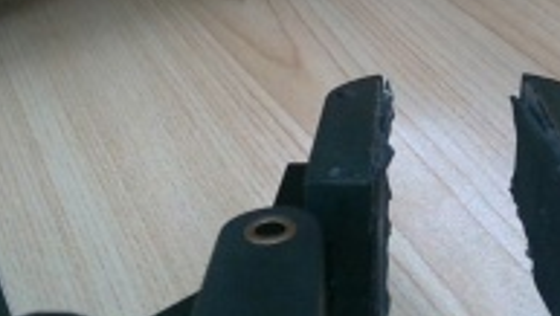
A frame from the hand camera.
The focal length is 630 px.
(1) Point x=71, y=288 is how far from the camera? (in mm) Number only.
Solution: 180
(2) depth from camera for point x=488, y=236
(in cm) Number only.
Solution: 15.5
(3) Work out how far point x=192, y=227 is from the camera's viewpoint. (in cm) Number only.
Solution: 18.0
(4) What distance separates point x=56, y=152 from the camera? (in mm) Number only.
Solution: 207
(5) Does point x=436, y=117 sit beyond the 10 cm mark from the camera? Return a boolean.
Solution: true
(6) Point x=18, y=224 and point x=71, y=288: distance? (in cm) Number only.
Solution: 2.9
